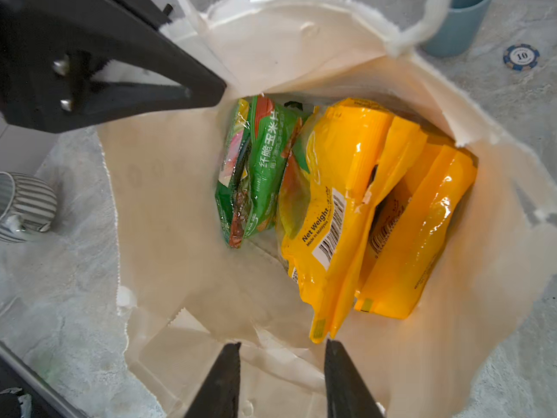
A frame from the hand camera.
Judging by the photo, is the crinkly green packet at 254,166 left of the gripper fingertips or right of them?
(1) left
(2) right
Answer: (1)
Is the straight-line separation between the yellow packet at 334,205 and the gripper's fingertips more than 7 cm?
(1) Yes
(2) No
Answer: (1)
